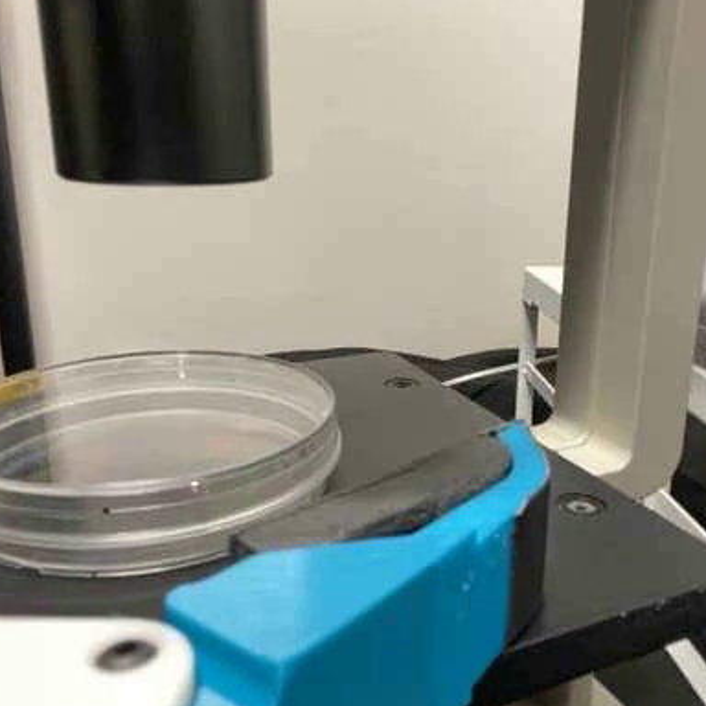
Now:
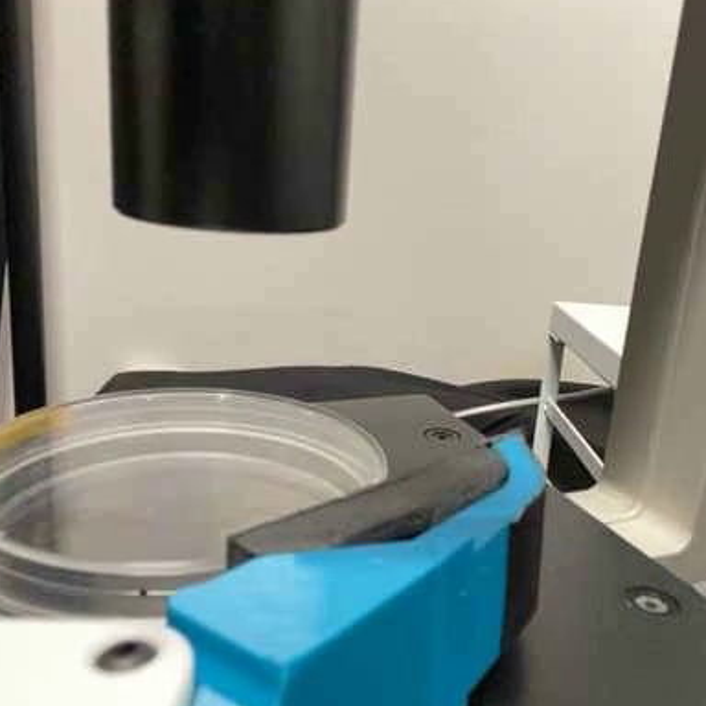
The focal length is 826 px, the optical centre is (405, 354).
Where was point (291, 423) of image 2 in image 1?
[249, 374]
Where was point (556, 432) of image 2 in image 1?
[535, 392]
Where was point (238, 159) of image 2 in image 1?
[163, 123]
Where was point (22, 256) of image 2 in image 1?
[3, 255]
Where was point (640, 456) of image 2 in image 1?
[582, 385]
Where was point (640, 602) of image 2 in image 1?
[571, 506]
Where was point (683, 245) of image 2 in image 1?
[604, 186]
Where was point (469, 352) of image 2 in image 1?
[452, 325]
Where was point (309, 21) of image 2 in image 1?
out of view
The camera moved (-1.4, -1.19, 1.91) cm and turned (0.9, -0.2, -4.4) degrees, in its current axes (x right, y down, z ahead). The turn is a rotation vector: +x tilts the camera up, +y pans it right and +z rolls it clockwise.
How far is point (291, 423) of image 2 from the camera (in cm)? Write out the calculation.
Match in image 1: (249, 374)
Lens distortion: small
Without the rotation = (249, 374) rotated by (-0.9, 0.2, 4.4) degrees = (250, 375)
Disparity in y = 375 − 423 = -48 px
Pixels from centre = 375 − 354 = 21 px
Depth = (focal length × move down − pixels from centre × move ahead) ÷ disparity = (826 × (-1.19) − 21 × 1.91) ÷ (-48) = (-982.94 − 40.11) ÷ (-48) = -1023.05 ÷ (-48) = 21.3 cm
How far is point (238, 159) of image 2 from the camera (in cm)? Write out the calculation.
Match in image 1: (163, 123)
Lens distortion: small
Without the rotation = (163, 123) rotated by (-0.9, 0.2, 4.4) degrees = (185, 119)
Disparity in x = 185 − 238 = -53 px
Pixels from centre = 185 − 405 = -220 px
Depth = (focal length × move right − pixels from centre × move ahead) ÷ disparity = (826 × (-1.4) − (-220) × 1.91) ÷ (-53) = (-1156.4 − (-420.2)) ÷ (-53) = -736.2 ÷ (-53) = 13.9 cm
